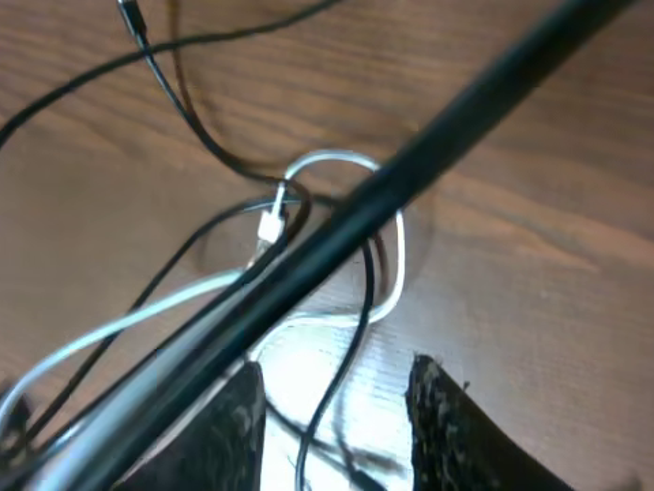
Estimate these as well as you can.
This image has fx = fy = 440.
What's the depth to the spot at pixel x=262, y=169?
around 10.4 in

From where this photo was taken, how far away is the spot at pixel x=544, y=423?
around 9.1 in

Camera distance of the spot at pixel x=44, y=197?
around 12.2 in

